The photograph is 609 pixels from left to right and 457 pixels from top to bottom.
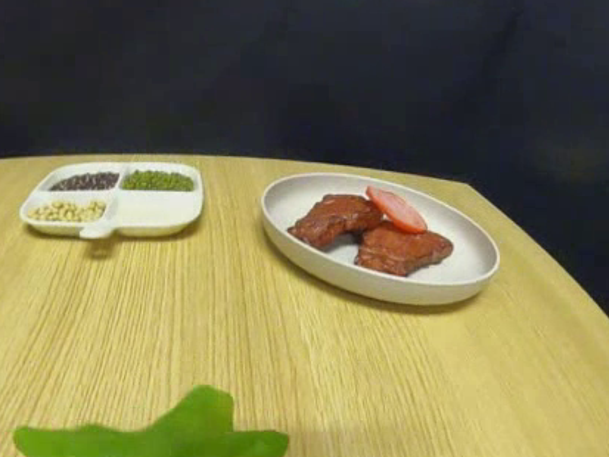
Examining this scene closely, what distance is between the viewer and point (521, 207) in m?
0.718

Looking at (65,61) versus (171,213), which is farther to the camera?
(65,61)

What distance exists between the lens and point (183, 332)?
0.257 metres

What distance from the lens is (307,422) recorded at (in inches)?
8.21

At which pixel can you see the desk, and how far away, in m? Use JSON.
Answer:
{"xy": [95, 313], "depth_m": 0.263}

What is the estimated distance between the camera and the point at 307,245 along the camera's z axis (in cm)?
32.1

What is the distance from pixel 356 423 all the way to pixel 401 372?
0.053m

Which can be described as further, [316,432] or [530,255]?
[530,255]

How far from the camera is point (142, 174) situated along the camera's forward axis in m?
0.459

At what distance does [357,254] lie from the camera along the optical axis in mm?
346

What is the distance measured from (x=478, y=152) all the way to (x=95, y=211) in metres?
0.547

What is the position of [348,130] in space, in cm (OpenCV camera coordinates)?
(6.7, -15.2, 64.7)

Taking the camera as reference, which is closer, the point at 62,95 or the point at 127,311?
the point at 127,311

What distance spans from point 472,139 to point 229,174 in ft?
1.224

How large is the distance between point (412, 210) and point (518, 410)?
22.3 cm

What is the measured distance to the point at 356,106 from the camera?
63.4 cm

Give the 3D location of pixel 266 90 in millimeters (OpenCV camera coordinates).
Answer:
(-36, -206, 611)

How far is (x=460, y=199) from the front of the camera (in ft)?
1.894
